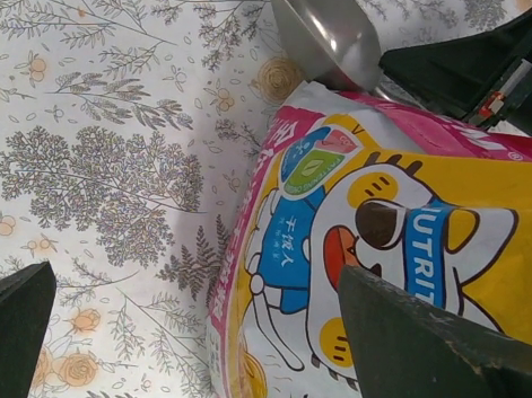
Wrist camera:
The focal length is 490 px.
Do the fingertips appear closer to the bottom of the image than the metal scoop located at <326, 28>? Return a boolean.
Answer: True.
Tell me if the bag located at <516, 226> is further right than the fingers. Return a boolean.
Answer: true
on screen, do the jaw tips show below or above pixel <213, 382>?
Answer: The jaw tips appear above pixel <213, 382> in the picture.
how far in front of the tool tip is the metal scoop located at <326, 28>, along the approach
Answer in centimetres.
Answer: Roughly 27.9 centimetres ahead of the tips.
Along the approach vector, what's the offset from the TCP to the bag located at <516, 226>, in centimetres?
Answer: About 1.7 centimetres, forward only.
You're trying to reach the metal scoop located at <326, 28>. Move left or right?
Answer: Right for the metal scoop located at <326, 28>.
